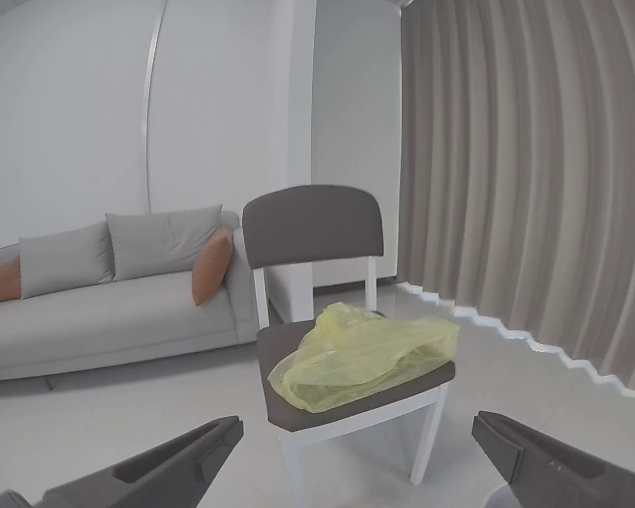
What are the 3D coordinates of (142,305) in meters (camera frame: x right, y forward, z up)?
(-0.785, 1.011, -0.202)

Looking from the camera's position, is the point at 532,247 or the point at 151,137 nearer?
the point at 532,247

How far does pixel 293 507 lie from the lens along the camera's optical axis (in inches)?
19.12

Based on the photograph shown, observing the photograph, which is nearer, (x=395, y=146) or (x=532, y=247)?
(x=532, y=247)

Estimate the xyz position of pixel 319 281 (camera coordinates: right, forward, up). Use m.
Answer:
(0.016, 2.134, -0.227)

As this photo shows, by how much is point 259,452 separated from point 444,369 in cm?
67.7

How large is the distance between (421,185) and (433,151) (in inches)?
12.25

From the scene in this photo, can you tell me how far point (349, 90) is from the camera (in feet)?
6.567

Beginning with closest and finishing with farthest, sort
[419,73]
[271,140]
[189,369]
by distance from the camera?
[189,369] < [271,140] < [419,73]

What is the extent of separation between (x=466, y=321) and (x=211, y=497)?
71.03 inches

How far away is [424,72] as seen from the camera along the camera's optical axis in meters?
1.900

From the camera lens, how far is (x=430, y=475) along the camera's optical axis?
21.11 inches

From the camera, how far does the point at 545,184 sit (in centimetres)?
111.5

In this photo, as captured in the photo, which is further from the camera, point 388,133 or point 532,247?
point 388,133

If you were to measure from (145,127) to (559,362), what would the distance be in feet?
9.853

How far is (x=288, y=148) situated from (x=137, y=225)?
98.4cm

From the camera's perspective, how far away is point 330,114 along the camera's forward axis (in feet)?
6.491

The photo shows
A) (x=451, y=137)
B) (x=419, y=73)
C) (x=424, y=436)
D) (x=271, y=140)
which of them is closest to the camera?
(x=424, y=436)

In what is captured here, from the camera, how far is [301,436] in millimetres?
369

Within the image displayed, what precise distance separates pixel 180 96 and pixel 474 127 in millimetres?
2043

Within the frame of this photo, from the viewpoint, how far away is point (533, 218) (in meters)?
1.175

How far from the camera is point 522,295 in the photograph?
1247 mm

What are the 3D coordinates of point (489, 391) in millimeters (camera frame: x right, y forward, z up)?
(762, 862, -599)
